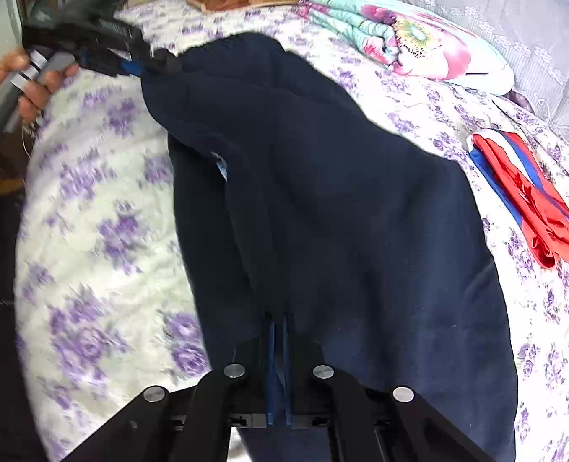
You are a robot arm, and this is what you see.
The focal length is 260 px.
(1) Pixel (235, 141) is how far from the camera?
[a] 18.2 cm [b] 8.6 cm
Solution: a
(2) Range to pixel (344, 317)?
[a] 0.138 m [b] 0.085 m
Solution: a
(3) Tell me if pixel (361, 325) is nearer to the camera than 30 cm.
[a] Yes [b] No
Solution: a
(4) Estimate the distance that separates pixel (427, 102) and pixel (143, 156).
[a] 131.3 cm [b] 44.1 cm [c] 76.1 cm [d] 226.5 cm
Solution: b
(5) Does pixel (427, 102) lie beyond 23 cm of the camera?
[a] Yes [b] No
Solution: a
